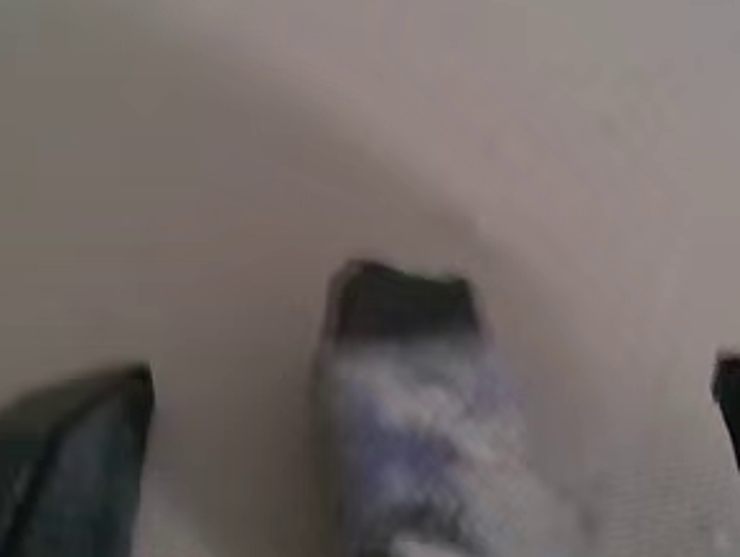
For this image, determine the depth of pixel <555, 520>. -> Maybe 94 millimetres.
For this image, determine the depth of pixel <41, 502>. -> Maybe 70 millimetres.
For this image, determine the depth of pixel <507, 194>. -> Maybe 138 millimetres.
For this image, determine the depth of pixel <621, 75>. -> Maybe 160 millimetres.
